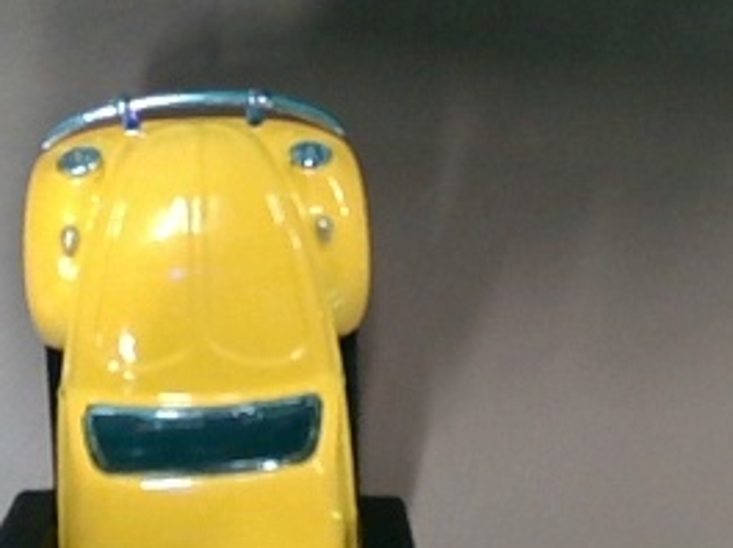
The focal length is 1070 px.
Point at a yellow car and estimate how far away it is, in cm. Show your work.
Location: (197, 247)
Opposite edges: (56, 459), (352, 459)
Size in pixels = 352 - 56 = 296 px
Actual size ≈ 3.9 cm
Depth = focal length * actual size / size in pixels = 1070 * 3.9 / 296 = 14.1 cm
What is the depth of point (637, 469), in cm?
20.4
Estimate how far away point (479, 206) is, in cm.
19.7
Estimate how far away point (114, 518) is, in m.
0.138
